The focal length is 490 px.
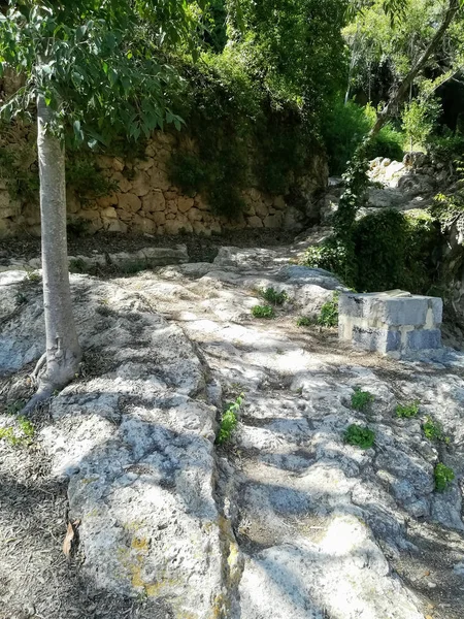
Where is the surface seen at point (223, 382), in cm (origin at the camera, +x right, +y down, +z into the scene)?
(-7, 58, 392)

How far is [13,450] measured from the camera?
282 centimetres

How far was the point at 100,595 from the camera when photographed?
203 cm

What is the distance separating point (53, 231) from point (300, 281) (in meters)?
4.30

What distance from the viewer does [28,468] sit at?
2.69 meters

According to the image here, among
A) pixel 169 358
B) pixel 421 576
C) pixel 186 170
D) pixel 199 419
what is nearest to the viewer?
pixel 421 576

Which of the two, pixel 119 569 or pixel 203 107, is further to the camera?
pixel 203 107

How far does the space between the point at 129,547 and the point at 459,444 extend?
2.77 m

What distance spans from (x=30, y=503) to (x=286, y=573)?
131 centimetres

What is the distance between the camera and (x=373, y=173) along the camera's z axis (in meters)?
16.1

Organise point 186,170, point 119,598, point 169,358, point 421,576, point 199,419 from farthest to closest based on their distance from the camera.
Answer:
1. point 186,170
2. point 169,358
3. point 199,419
4. point 421,576
5. point 119,598

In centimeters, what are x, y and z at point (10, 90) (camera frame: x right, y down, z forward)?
(-338, -335, 746)

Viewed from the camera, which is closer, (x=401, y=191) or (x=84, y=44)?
(x=84, y=44)

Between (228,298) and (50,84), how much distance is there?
13.5 ft

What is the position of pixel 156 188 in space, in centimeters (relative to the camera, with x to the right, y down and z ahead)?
(-150, -240, 966)

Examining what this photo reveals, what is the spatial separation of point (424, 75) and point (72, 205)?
19245 mm

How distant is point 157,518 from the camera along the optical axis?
232 centimetres

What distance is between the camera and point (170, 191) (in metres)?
9.88

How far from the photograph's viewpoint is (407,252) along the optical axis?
430 inches

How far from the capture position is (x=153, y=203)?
9602 mm

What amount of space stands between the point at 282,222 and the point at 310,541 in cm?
1025

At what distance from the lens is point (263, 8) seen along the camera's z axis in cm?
1030
